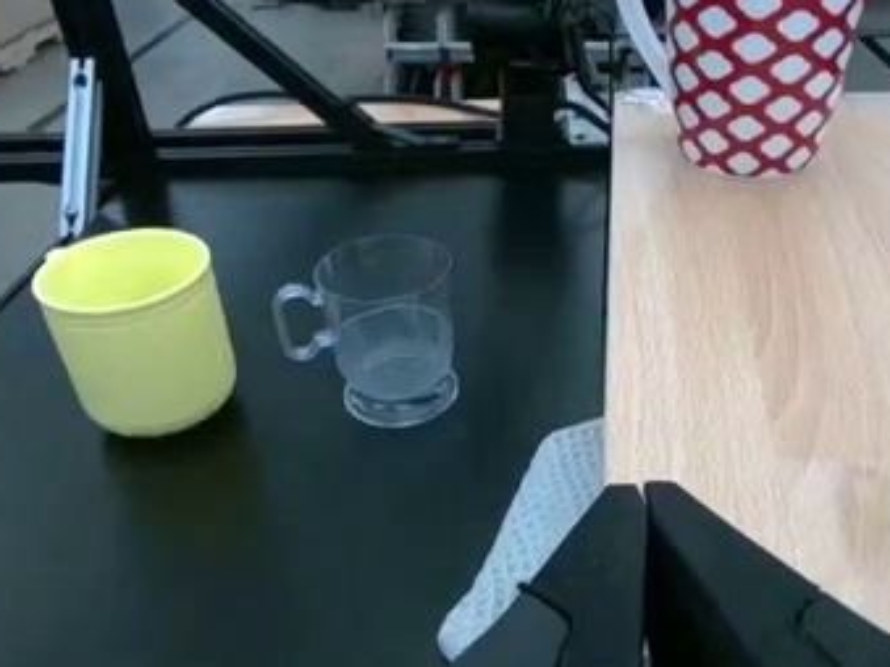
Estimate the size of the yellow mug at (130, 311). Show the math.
Physical size ≈ 11.6 cm
Edge pixels: (113, 233), (159, 438)
Apparent size = √((159 - 113)² + (438 - 233)²) = 210 px
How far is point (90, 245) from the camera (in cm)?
45.6
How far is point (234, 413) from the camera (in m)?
0.487
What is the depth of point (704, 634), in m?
0.073
